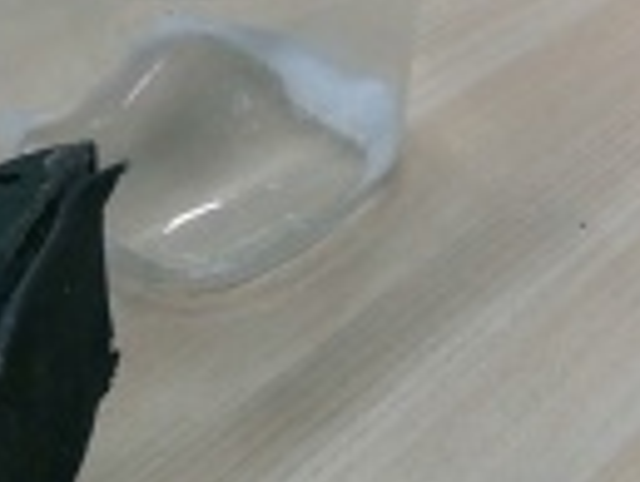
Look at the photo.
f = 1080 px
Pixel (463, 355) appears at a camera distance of 19.1 centimetres.
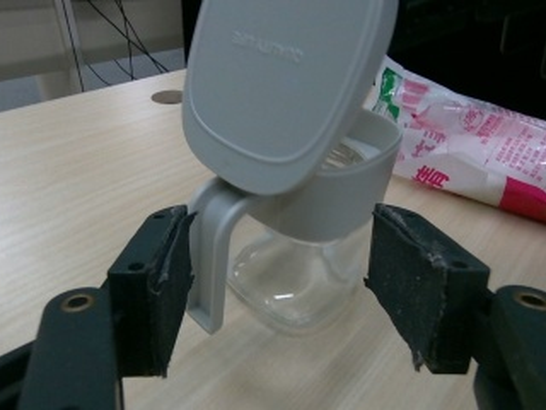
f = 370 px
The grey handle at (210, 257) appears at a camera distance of 14.9 centimetres.
